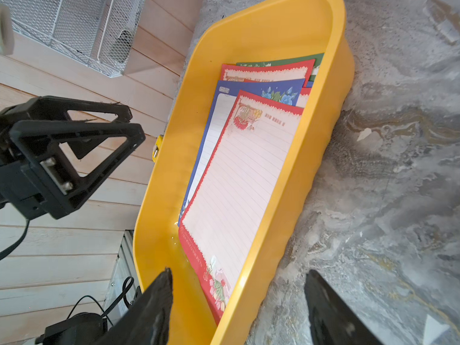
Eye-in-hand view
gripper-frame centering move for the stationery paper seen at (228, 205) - 18 millimetres to the left, then 80 millimetres down
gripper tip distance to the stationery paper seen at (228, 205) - 182 millimetres
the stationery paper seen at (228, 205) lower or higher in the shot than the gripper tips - higher
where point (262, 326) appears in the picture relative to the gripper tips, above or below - below
